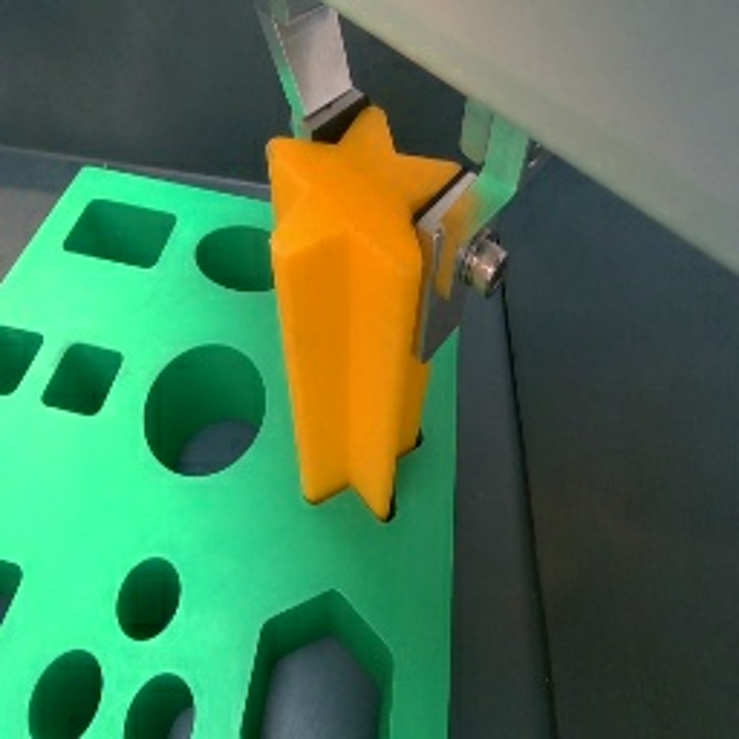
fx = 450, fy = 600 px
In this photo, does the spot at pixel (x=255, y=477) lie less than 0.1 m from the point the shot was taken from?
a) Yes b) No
b
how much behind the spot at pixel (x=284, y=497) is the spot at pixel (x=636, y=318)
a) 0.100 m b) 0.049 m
b
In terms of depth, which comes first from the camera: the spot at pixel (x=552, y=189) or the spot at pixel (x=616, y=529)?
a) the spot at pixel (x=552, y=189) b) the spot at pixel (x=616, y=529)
b
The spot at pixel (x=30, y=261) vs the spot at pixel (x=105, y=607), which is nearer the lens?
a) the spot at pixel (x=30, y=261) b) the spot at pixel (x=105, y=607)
b
